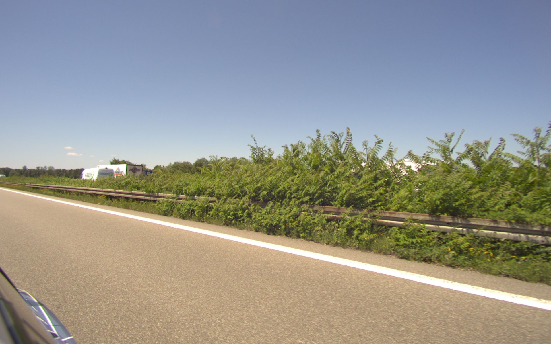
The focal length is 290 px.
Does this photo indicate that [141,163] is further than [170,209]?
Yes

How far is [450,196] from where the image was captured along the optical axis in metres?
5.08

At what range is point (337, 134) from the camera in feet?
27.1

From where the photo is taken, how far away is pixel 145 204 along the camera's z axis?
13.3 metres

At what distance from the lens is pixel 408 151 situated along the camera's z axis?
684 centimetres

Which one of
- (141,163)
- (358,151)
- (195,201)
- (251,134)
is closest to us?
(358,151)

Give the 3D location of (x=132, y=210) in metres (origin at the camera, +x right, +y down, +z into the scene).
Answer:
(-5.87, 1.63, 12.11)

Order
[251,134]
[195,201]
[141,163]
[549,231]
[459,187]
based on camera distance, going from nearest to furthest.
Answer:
[549,231]
[459,187]
[195,201]
[251,134]
[141,163]

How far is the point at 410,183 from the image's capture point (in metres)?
6.68

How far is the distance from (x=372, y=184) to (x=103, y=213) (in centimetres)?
1016

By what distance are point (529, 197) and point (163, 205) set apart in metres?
10.9

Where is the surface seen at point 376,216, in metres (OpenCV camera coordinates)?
(2.13, 0.89, 5.79)

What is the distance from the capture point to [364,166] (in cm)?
707

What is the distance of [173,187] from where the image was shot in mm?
11169

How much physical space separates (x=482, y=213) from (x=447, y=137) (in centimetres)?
251

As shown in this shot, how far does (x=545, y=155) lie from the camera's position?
19.0 ft

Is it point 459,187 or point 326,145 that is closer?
point 459,187

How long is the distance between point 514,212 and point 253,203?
18.5 feet

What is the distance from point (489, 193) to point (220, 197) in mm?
6853

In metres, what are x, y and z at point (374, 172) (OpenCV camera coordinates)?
(2.29, 0.03, 6.31)

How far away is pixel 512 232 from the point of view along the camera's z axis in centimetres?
442

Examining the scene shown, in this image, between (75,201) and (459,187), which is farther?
(75,201)

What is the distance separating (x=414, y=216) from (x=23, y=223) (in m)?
11.2
